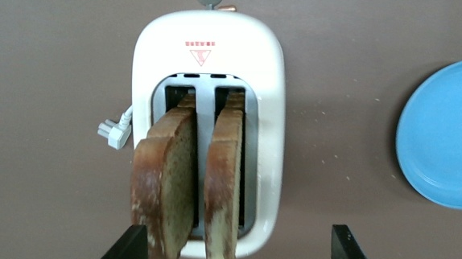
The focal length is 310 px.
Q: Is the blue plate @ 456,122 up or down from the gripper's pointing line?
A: up
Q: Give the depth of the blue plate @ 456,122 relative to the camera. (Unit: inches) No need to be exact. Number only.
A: 16
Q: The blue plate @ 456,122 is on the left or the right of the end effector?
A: right
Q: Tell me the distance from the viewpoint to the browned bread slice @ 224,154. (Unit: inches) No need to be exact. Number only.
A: 8
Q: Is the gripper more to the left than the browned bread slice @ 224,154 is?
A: No
